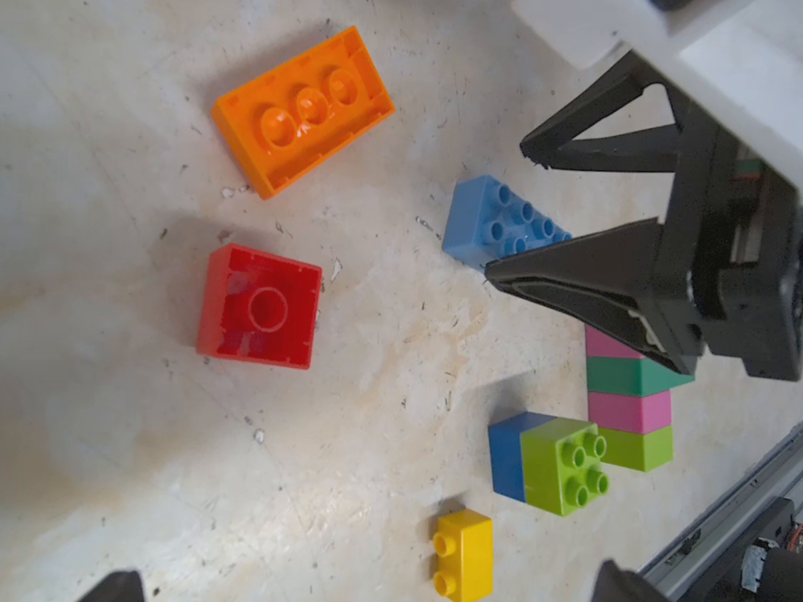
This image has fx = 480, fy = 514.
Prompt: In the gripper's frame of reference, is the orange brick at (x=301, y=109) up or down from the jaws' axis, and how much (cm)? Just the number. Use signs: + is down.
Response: -7

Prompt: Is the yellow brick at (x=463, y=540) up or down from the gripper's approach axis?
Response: down

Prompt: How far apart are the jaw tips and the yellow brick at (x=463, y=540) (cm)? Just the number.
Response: 12

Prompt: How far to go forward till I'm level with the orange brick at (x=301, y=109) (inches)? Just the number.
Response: 5

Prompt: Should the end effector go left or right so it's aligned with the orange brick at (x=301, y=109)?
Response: left

